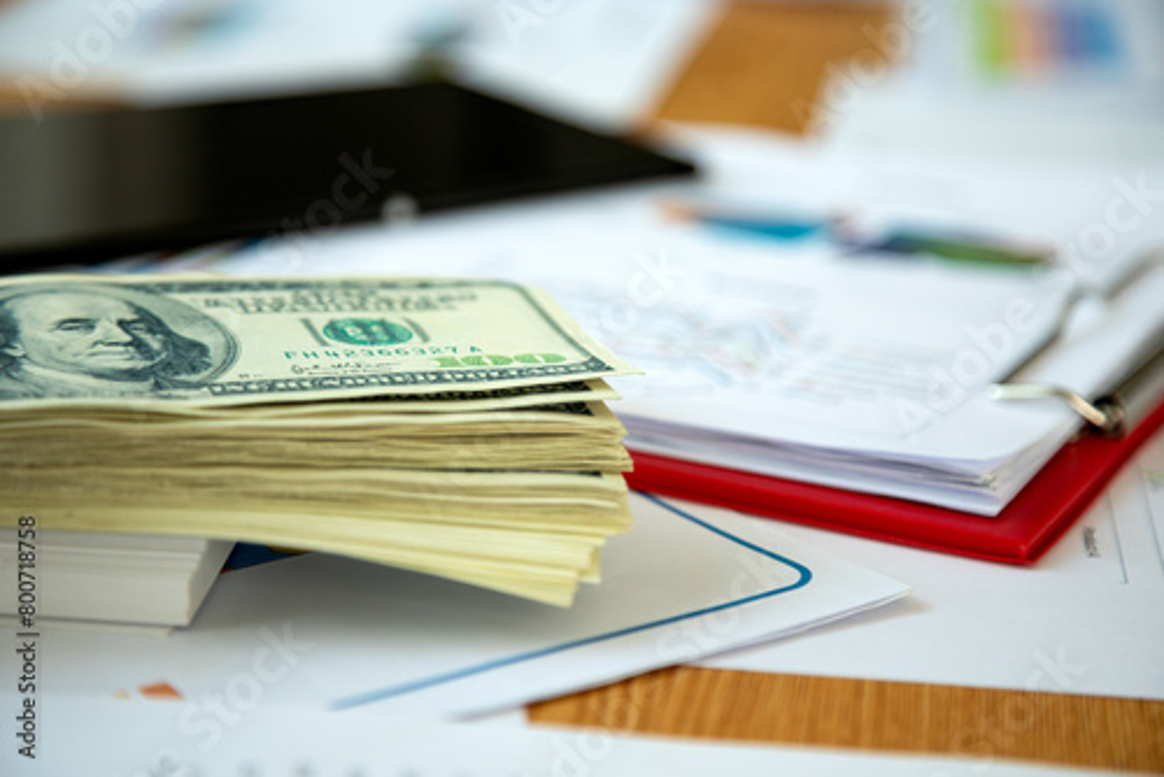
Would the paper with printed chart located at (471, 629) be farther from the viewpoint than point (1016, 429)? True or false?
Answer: false
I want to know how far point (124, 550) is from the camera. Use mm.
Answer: about 423 mm
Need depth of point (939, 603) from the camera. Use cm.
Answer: about 45.6 cm
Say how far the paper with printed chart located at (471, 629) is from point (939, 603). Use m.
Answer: about 0.098 m
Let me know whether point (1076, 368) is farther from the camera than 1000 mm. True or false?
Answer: false
